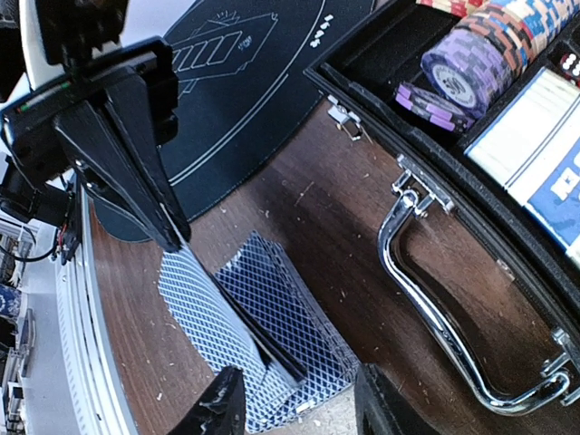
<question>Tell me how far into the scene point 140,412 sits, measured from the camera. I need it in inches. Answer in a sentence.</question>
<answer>Point 140,412 has a depth from the camera of 7.9 inches.</answer>
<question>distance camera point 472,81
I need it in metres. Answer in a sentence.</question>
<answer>Looking through the camera, point 472,81 is about 0.104 metres away.</answer>
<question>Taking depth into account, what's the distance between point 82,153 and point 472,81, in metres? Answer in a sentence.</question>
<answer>Measured in 3D, the distance from point 82,153 to point 472,81 is 0.164 metres.</answer>
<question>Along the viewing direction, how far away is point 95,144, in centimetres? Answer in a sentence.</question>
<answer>The camera sees point 95,144 at a depth of 10.9 centimetres.</answer>
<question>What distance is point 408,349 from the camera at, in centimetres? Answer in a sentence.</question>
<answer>In this image, the depth of point 408,349 is roughly 12.3 centimetres.</answer>
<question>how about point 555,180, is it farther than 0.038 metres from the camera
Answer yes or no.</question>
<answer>yes</answer>
